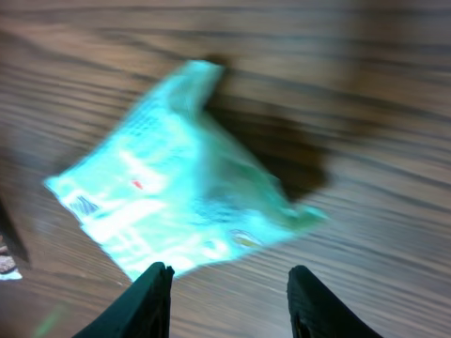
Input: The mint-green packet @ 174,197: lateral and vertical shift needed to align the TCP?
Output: 2 centimetres to the left, 1 centimetre up
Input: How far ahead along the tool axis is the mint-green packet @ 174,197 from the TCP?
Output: roughly 3 centimetres
